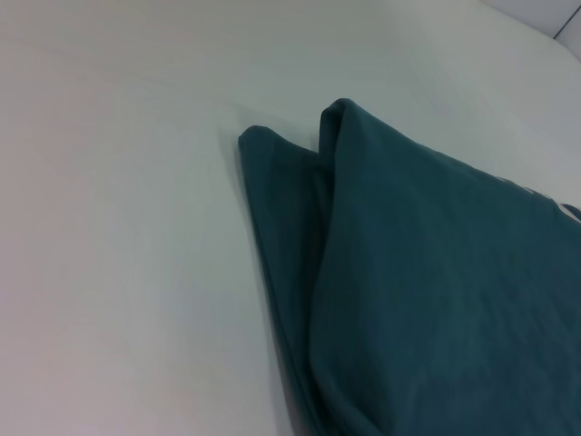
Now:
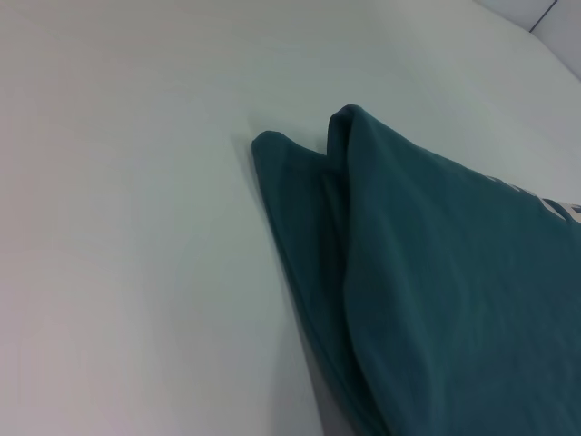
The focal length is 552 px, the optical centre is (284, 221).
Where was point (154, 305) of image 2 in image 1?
[137, 362]
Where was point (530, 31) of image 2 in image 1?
[554, 37]
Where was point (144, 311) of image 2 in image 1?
[125, 369]
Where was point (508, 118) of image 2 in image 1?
[535, 130]
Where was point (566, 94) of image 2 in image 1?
out of view
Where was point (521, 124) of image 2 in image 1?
[548, 137]
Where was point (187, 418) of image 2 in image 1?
out of view
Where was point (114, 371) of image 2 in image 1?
out of view
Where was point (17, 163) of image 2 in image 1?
out of view
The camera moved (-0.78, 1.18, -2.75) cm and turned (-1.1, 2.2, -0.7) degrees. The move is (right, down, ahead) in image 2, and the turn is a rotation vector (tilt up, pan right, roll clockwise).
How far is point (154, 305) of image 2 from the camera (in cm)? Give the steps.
Match in image 1: (137, 362)
Lens distortion: small
With the camera's turn undone = (137, 362) rotated by (1.1, -2.2, 0.7) degrees = (113, 350)
Shift in y = 350 - 305 = 45 px
Pixels from centre = 350 - 221 = 129 px
Depth = (focal length · move down - pixels from centre · move ahead) / shift = (552 · 1.18 - 129 · (-2.75)) / 45 = (651.36 - (-354.75)) / 45 = 1006.11 / 45 = 22.4 cm
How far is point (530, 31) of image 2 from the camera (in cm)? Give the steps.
Match in image 1: (554, 37)
Lens distortion: small
With the camera's turn undone = (554, 37) rotated by (1.1, -2.2, 0.7) degrees = (532, 32)
Shift in x = 532 - 530 = 2 px, too small to triangulate
Depth by eye ≈ 114.8 cm
